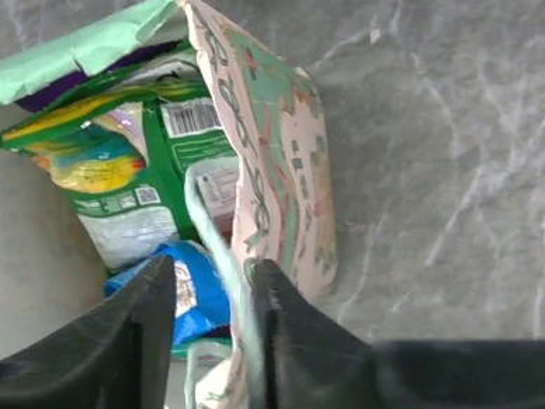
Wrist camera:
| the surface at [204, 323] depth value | 274 mm |
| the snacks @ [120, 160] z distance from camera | 288 mm |
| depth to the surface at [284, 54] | 443 mm |
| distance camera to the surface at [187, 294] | 278 mm |
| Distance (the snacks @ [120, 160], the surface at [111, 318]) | 205 mm |
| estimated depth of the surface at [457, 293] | 418 mm |
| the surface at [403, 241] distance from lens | 426 mm |
